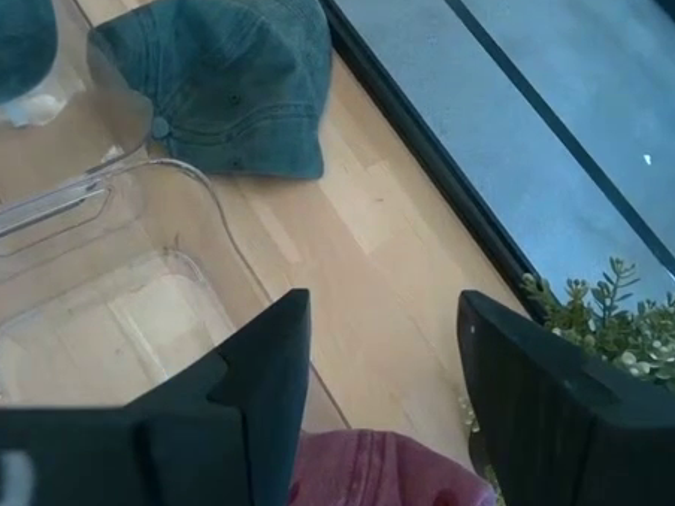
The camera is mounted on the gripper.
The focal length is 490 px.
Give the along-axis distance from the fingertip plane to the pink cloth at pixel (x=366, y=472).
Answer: 0.043 m
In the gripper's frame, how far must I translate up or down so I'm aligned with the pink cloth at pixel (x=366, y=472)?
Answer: down: 0.086 m
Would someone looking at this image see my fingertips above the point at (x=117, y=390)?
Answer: yes
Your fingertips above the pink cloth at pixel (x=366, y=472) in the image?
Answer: yes
